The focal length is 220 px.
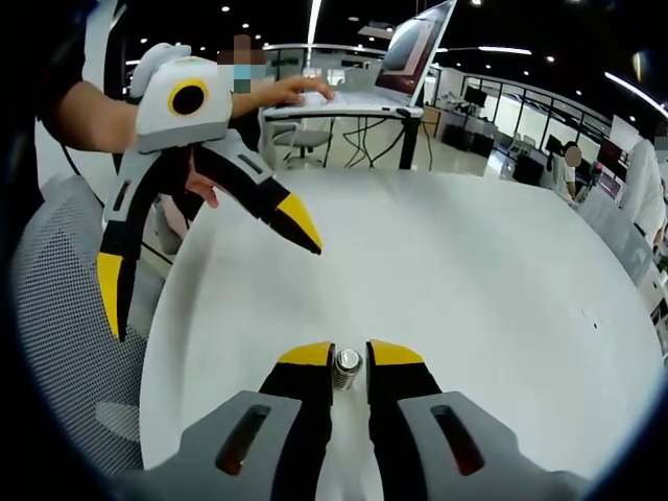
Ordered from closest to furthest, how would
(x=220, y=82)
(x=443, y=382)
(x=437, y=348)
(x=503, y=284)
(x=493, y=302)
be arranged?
(x=220, y=82) < (x=443, y=382) < (x=437, y=348) < (x=493, y=302) < (x=503, y=284)

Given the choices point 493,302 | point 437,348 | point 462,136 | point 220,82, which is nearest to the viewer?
point 220,82

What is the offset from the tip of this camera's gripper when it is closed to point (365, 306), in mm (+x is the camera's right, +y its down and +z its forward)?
(17, -5, 76)

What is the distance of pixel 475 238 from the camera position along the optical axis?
0.299 metres

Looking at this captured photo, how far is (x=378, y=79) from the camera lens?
0.492 m

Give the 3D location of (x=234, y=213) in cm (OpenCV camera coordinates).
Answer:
(-16.5, -4.9, 30.2)

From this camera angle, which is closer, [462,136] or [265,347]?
[265,347]

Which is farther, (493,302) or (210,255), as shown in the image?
(210,255)

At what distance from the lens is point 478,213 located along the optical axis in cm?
36.3

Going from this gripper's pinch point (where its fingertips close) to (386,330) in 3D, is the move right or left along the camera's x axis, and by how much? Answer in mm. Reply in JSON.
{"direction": "right", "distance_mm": 34}

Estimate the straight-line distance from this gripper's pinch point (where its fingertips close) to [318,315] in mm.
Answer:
69

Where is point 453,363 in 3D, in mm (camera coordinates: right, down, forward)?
(96, 103, 156)

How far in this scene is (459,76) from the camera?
3.843 metres

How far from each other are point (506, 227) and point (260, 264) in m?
0.422

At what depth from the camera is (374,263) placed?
9.64 inches

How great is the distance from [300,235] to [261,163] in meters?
0.070

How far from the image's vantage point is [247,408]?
4.8cm

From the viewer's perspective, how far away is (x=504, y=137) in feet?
12.817

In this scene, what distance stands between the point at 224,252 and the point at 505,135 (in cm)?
615.3

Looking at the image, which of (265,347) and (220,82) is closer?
(220,82)

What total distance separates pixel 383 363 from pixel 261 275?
17.2 cm

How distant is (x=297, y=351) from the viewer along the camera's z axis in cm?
9.4

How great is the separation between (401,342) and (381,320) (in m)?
0.028

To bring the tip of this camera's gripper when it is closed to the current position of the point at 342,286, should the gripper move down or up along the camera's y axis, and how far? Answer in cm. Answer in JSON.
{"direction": "up", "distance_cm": 2.2}

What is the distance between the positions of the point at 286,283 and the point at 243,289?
4.5cm

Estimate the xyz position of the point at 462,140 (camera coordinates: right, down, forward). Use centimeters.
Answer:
(254.2, -225.5, 384.0)

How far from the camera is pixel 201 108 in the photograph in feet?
0.347
